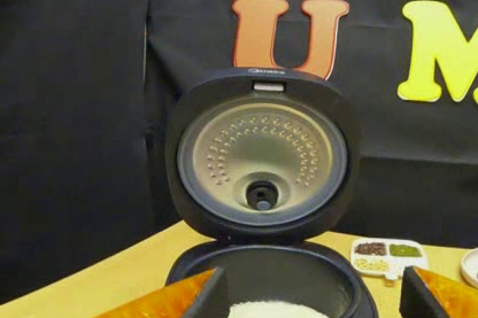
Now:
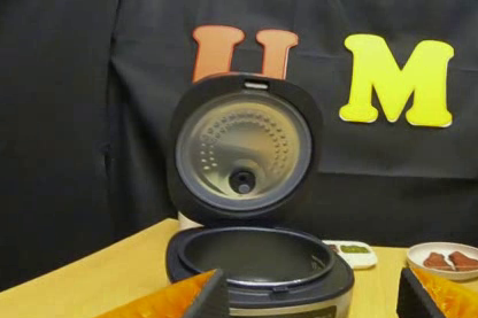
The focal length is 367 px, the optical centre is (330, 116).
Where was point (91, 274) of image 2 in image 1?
[113, 277]
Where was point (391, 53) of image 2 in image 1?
[456, 22]
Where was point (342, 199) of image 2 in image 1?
[400, 189]
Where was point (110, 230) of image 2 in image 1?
[150, 220]
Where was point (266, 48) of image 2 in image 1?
[313, 19]
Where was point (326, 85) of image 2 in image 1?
[383, 59]
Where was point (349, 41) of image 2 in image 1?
[408, 9]
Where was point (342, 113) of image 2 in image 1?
[401, 90]
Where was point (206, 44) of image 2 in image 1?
[247, 16]
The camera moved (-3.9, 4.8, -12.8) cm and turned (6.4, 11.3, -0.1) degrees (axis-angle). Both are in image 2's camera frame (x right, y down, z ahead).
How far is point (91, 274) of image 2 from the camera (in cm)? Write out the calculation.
Same point in image 1: (113, 277)
Lens distortion: too large to triangulate
Estimated depth ≈ 53.1 cm
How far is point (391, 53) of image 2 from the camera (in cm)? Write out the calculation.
Same point in image 1: (456, 22)
Lens distortion: too large to triangulate
Estimated depth ≈ 116.8 cm
